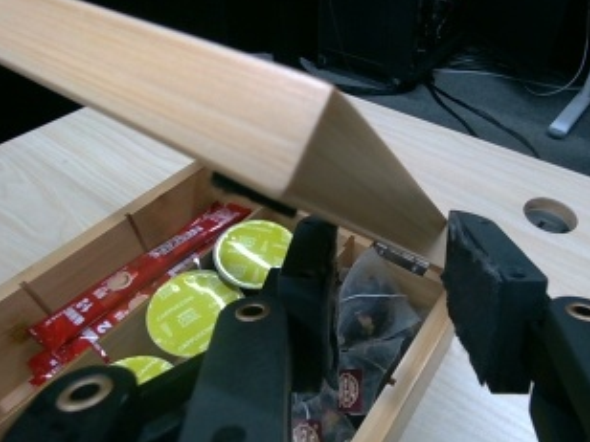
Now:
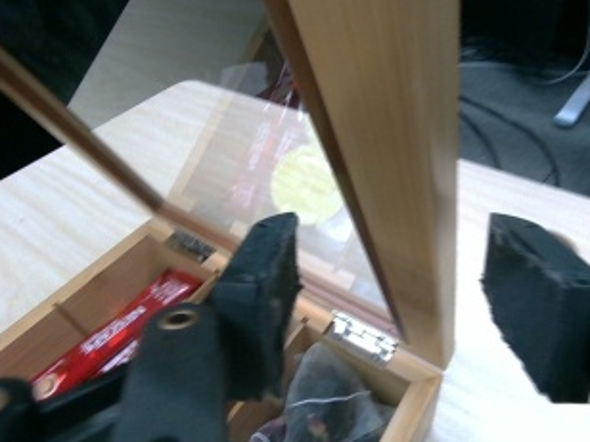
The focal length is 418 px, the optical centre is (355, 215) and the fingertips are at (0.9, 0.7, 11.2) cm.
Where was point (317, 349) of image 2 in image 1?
[364, 255]
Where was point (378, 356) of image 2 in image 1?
[416, 265]
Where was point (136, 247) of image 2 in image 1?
[193, 177]
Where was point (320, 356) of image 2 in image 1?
[367, 260]
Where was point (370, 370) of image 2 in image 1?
[409, 277]
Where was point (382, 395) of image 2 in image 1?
[416, 301]
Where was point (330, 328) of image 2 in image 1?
[373, 245]
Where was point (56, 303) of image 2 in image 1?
[127, 214]
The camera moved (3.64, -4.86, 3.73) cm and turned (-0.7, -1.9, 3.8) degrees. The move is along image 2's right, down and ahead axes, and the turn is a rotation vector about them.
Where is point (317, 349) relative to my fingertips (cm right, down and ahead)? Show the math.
Same point in image 1: (364, 255)
Lens distortion: small
Without the rotation = (364, 255) rotated by (0.7, 1.9, -3.8) degrees = (380, 249)
Parallax in y = 249 − 349 = -100 px
Pixels from centre = 249 − 215 = 34 px
Depth = (focal length × move down − pixels from centre × move ahead) ÷ parallax = (418 × (-4.86) − 34 × 3.73) ÷ (-100) = (-2031.48 − 126.82) ÷ (-100) = -2158.3 ÷ (-100) = 21.6 cm
Right of the camera = (x − centre x) × depth ÷ focal length = (317 − 355) × 21.6 ÷ 418 = -2.0 cm
Down from the camera = (y − centre y) × depth ÷ focal length = (349 − 215) × 21.6 ÷ 418 = 6.9 cm
Offset = (right, down, depth) − fingertips = (-2.0, 6.9, 21.6) − (0.9, 0.7, 11.2) = (-2.9, 6.2, 10.4) cm
Would the fingertips close on that exact spot? no
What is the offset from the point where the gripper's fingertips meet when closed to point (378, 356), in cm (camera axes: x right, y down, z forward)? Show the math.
Same point in image 1: (416, 265)
Lens distortion: small
Without the rotation = (416, 265) rotated by (0.7, 1.9, -3.8) degrees = (433, 255)
Parallax in y = 255 − 356 = -101 px
Pixels from centre = 255 − 215 = 40 px
Depth = (focal length × move down − pixels from centre × move ahead) ÷ parallax = (418 × (-4.86) − 40 × 3.73) ÷ (-101) = (-2031.48 − 149.2) ÷ (-101) = -2180.68 ÷ (-101) = 21.6 cm
Right of the camera = (x − centre x) × depth ÷ focal length = (378 − 355) × 21.6 ÷ 418 = 1.2 cm
Down from the camera = (y − centre y) × depth ÷ focal length = (356 − 215) × 21.6 ÷ 418 = 7.3 cm
Offset = (right, down, depth) − fingertips = (1.2, 7.3, 21.6) − (0.9, 0.7, 11.2) = (0.3, 6.6, 10.4) cm
Would the fingertips close on that exact spot? no
